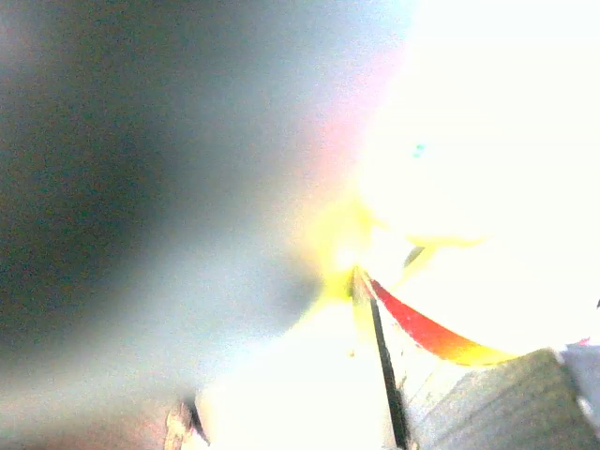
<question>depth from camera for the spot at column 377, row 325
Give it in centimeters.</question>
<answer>about 9.5 cm</answer>
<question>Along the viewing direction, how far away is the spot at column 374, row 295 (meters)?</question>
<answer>about 0.108 m</answer>
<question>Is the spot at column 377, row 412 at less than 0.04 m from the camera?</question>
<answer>no</answer>
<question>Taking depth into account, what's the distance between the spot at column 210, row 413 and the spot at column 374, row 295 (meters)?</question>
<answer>about 0.056 m</answer>
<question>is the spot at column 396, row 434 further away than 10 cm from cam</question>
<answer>no</answer>
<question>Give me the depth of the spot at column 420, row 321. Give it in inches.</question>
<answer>about 3.6 in</answer>
